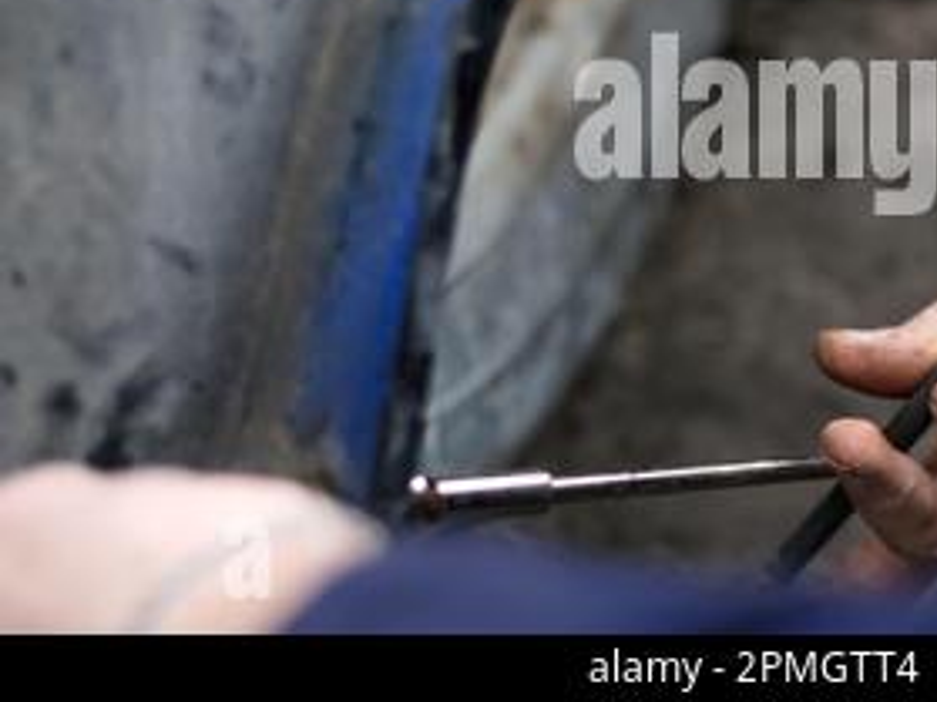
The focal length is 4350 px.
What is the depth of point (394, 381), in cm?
133.8
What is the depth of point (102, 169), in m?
1.281
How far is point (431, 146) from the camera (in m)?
1.351
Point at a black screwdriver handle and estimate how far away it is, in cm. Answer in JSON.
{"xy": [895, 438], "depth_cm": 126.5}
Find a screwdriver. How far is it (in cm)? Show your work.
Pixel: (596, 485)
Endpoints: (411, 498), (831, 468)
Apparent size = √((831 − 411)² + (498 − 468)²) = 421 px
Actual size ≈ 12.1 cm
Distance from the camera = focal length × actual size ÷ apparent size = 4350 × 12.1 ÷ 421 = 125.0 cm
